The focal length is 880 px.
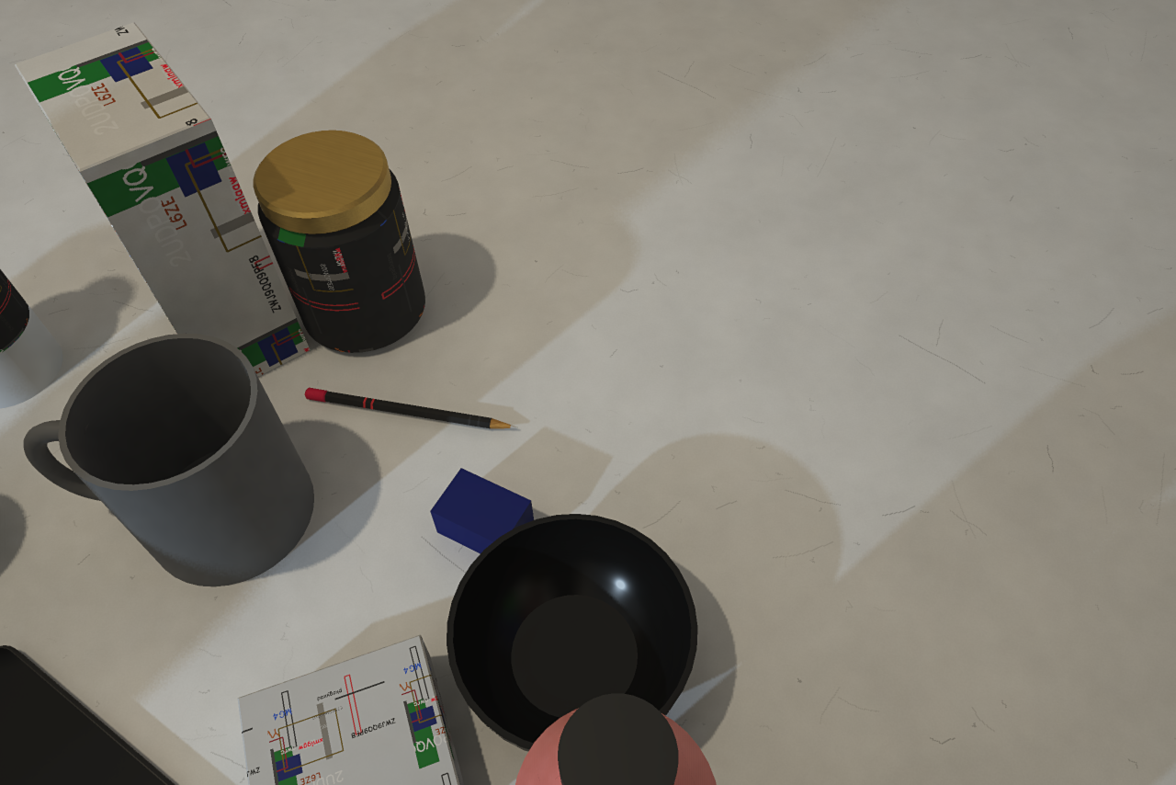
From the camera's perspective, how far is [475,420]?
51.2 centimetres

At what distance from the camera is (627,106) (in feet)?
2.29

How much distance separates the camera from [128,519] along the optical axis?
1.337ft

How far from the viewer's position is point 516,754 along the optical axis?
40.9cm

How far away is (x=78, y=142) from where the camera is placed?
0.41 metres

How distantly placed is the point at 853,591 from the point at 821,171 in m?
0.33

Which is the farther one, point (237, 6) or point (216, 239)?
point (237, 6)

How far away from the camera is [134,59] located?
444mm

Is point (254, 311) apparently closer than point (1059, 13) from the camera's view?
Yes

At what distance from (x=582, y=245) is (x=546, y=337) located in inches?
3.34

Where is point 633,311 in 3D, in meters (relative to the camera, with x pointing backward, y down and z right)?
(-0.569, -0.052, 0.029)

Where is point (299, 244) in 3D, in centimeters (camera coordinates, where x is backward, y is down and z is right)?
(-47.4, -8.0, -15.5)

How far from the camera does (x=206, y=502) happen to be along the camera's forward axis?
40.2cm

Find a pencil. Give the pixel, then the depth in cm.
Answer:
[404, 409], 51.8 cm

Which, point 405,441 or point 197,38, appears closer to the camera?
point 405,441

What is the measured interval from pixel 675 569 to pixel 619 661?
5.6 cm

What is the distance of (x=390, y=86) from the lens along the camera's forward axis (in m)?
0.72

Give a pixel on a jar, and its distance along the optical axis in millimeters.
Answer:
(341, 239), 474 millimeters

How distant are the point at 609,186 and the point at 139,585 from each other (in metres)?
0.40
